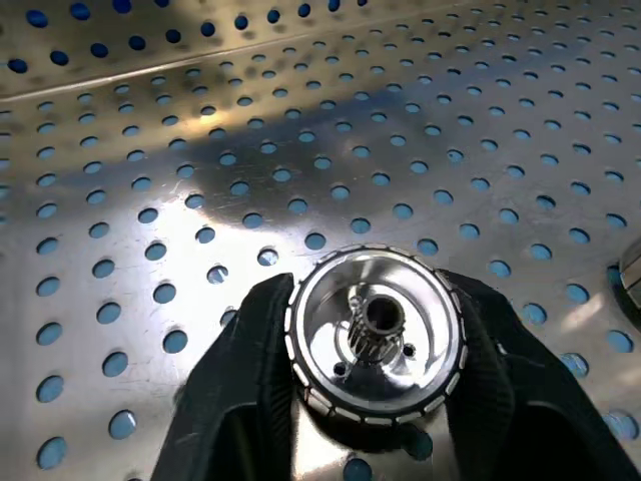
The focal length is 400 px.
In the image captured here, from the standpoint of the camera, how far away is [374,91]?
185mm

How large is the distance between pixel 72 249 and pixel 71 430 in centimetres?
5.8

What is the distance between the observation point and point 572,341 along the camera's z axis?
0.112m

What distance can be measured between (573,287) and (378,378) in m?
0.081

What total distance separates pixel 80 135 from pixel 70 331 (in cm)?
9.3

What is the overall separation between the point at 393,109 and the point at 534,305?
0.335ft

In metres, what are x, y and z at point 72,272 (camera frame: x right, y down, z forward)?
(-0.076, 0.010, 0.123)

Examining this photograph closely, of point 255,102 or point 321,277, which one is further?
point 255,102

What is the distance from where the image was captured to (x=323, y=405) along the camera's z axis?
7.5 centimetres

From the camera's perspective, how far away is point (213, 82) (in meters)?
0.187

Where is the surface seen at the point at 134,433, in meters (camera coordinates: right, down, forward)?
(-0.044, 0.047, 0.096)

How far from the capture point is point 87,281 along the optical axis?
121 millimetres

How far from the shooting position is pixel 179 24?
0.595 feet

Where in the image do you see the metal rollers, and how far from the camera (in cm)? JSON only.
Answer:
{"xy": [376, 336], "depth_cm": 7.5}

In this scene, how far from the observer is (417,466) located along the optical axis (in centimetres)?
8.7

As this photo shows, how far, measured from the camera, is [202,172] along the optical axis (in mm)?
152

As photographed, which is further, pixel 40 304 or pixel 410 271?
pixel 40 304
